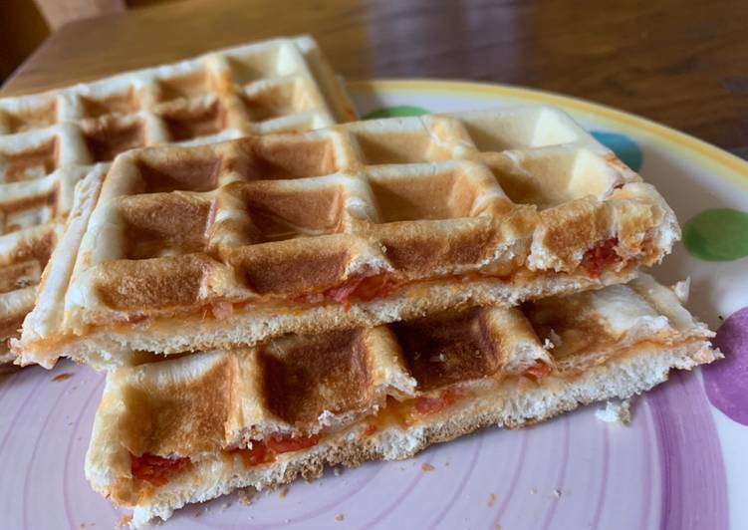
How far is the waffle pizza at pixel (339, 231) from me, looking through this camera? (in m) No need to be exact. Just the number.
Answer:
0.21
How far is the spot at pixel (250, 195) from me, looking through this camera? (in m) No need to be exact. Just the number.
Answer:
0.21
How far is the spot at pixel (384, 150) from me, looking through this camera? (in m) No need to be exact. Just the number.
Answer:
0.24
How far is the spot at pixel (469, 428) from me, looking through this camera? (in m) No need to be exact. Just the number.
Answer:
0.21
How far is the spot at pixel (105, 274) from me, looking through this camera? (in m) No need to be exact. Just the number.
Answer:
0.19
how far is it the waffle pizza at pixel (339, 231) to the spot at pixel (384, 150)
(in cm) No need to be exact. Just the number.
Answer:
4
